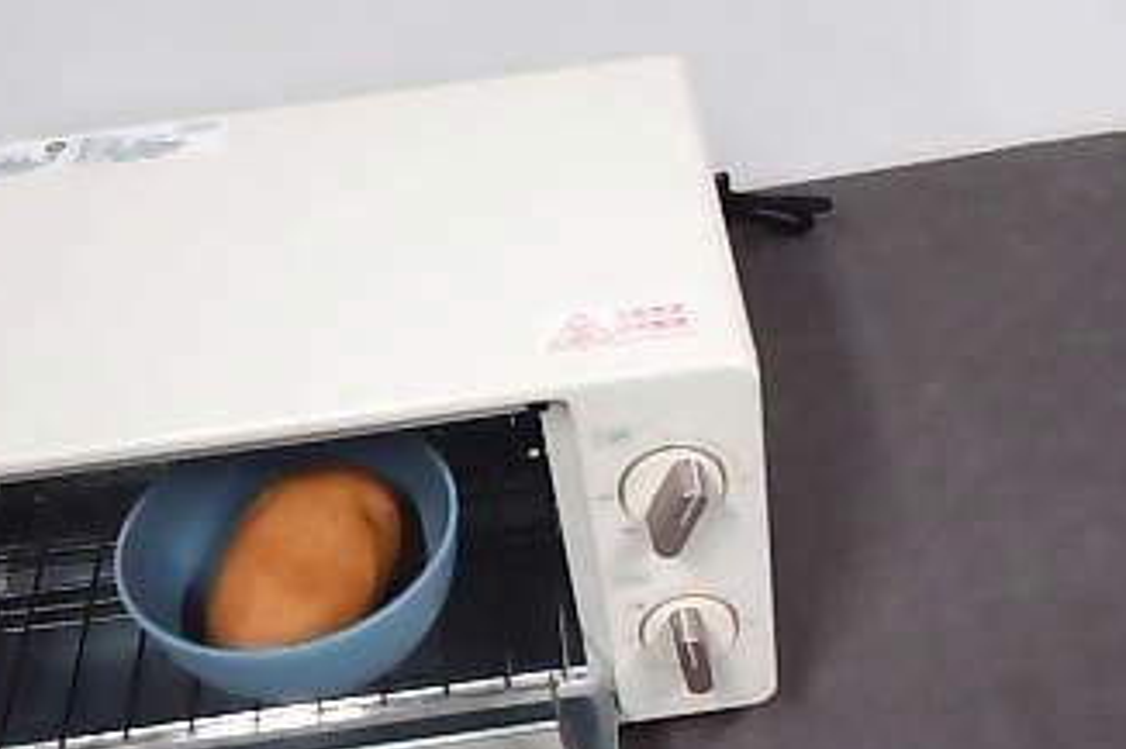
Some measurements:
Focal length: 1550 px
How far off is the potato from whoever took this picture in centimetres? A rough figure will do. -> 56 centimeters.
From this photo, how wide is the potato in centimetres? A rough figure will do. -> 7 centimeters.
